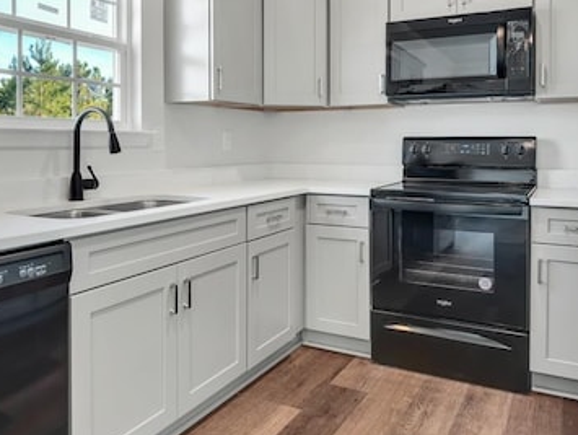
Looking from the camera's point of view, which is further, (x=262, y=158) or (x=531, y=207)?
(x=262, y=158)

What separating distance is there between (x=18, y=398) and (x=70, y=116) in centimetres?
128

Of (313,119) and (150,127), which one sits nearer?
(150,127)

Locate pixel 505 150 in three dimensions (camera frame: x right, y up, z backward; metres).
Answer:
(1.23, 0.38, -2.83)

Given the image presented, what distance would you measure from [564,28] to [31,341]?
2.62 m

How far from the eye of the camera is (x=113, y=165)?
2.45 m

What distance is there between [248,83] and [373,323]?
1.48 metres

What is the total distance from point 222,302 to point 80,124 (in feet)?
3.15

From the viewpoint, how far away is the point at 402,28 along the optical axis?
2750 mm

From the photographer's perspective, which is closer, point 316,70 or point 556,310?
point 556,310

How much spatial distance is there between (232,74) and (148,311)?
141 cm

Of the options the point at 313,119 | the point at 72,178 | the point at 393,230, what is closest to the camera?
the point at 72,178

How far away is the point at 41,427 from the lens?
5.16 ft

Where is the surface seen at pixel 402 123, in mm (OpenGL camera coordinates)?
(720, 599, -3160)

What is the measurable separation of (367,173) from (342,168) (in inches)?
6.9

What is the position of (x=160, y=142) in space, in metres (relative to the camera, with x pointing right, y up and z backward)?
(-0.66, 0.40, -2.70)

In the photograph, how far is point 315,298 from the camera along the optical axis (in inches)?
116

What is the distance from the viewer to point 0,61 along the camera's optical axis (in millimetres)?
2045

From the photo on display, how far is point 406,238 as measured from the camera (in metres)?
2.63

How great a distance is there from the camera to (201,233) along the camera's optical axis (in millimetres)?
2107

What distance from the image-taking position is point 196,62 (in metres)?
2.64

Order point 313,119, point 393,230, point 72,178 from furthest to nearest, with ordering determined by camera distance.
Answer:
point 313,119, point 393,230, point 72,178

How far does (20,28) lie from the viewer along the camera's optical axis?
2085 millimetres
